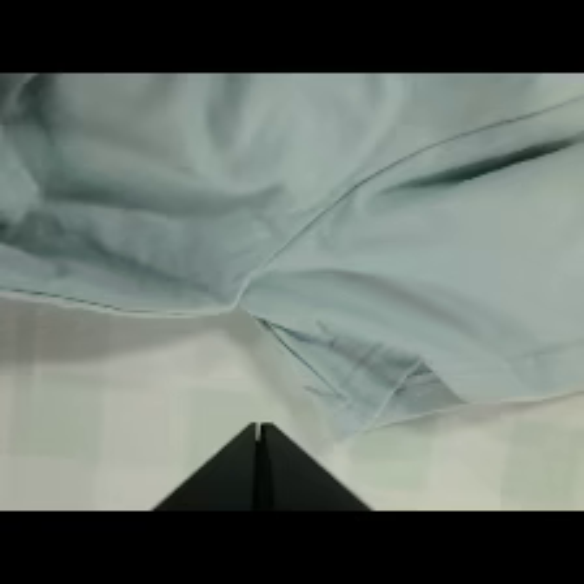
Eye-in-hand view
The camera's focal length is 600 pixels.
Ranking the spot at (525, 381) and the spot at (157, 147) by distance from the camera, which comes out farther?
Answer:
The spot at (525, 381) is farther.
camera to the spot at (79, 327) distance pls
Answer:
Around 28.2 centimeters.
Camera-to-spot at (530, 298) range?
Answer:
30.2 centimeters or so.
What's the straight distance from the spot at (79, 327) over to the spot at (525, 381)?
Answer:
About 22.6 centimeters.
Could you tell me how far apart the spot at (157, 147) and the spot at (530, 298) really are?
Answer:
Best guess: 19.7 centimeters.
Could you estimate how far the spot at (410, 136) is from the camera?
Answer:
28.2 centimeters or so.
